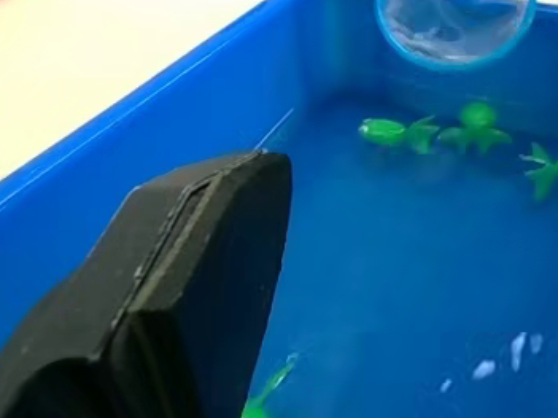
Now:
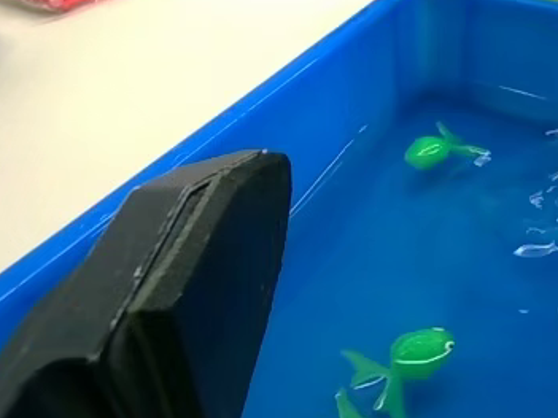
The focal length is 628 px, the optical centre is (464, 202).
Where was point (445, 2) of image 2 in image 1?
out of view
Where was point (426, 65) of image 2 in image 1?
[337, 63]
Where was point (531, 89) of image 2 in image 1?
[449, 85]
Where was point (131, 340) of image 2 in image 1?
on the gripper
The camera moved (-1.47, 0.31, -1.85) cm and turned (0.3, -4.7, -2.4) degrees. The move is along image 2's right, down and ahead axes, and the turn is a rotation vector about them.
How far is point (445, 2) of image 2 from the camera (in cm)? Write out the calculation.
Match in image 1: out of view, so can't triangulate
Depth by eye ≈ 32.5 cm
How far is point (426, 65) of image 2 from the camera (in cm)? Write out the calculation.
Match in image 1: (337, 63)
Lens distortion: small
Without the rotation = (337, 63) rotated by (-0.3, 4.7, 2.4) degrees = (396, 64)
Disparity in x = 396 - 426 = -30 px
Pixels from centre = 396 - 464 = -68 px
Depth = (focal length * move right - pixels from centre * move ahead) / disparity = (628 * (-1.47) - (-68) * (-1.85)) / (-30) = (-923.16 - 125.8) / (-30) = -1048.96 / (-30) = 35.0 cm
